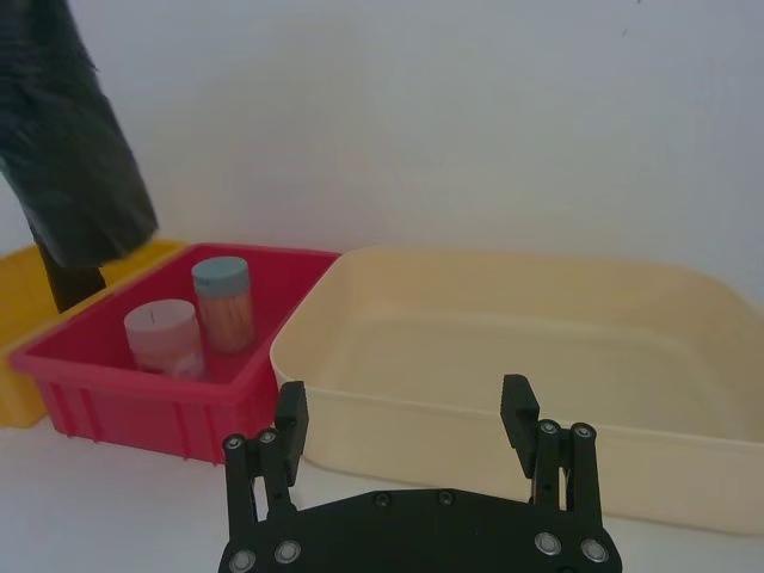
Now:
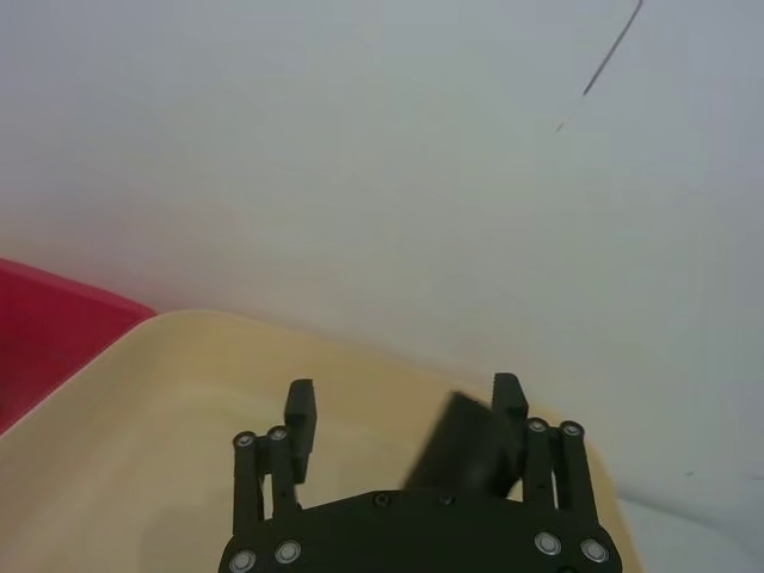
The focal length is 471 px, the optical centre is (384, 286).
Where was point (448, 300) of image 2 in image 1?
[543, 210]
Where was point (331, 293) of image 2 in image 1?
[447, 229]
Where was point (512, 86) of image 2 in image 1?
[562, 25]
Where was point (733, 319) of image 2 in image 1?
out of view
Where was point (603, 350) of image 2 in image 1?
[682, 217]
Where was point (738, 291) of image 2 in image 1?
out of view
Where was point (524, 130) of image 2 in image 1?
[578, 56]
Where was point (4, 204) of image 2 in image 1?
[185, 226]
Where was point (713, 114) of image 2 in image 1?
out of view
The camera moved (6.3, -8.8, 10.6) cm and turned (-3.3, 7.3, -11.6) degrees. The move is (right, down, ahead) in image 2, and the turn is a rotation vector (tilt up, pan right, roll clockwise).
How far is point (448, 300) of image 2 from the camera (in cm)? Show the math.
Match in image 1: (543, 210)
Lens distortion: small
With the camera's turn undone = (543, 210) rotated by (3.3, -7.3, 11.6) degrees = (494, 212)
Disparity in y = 212 − 300 = -88 px
Pixels from centre = 212 − 286 = -74 px
Depth = (focal length × move down − pixels from centre × move ahead) / disparity = (471 × (-8.8) − (-74) × 10.6) / (-88) = (-4144.8 − (-784.4)) / (-88) = -3360.4 / (-88) = 38.2 cm
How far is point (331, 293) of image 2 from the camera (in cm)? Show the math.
Match in image 1: (447, 229)
Lens distortion: small
With the camera's turn undone = (447, 229) rotated by (3.3, -7.3, 11.6) degrees = (400, 210)
Disparity in y = 210 − 293 = -83 px
Pixels from centre = 210 − 286 = -76 px
Depth = (focal length × move down − pixels from centre × move ahead) / disparity = (471 × (-8.8) − (-76) × 10.6) / (-83) = (-4144.8 − (-805.6)) / (-83) = -3339.2 / (-83) = 40.2 cm
